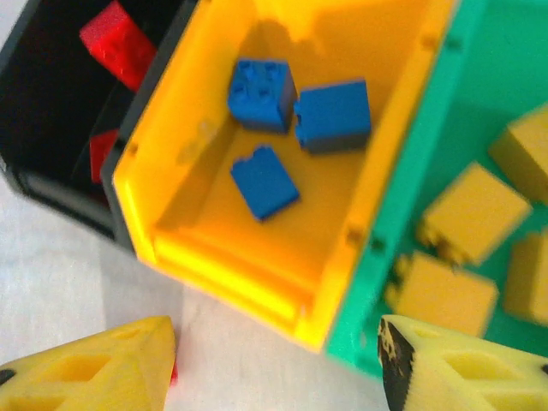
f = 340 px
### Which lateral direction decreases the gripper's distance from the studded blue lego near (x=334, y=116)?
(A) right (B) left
A

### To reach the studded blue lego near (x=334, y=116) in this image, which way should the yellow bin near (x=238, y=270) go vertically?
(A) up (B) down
A

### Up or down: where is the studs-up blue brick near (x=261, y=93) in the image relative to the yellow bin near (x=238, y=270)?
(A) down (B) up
B

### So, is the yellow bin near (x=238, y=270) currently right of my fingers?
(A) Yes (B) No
B

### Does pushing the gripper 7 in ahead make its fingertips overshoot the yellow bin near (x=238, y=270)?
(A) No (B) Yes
B

